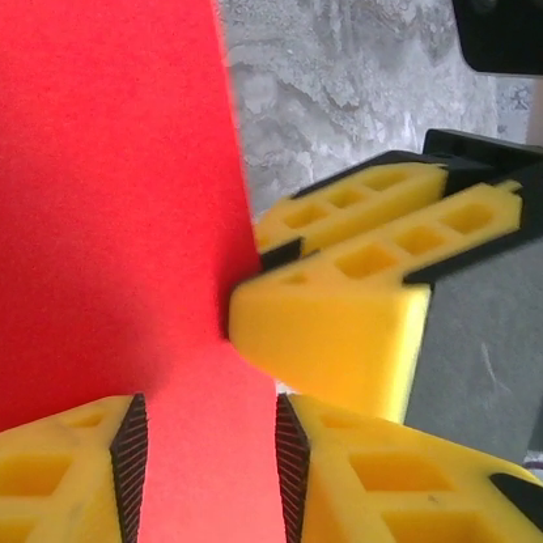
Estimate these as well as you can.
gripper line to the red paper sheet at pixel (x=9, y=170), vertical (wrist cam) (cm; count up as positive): +4.5
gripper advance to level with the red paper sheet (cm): 1.0
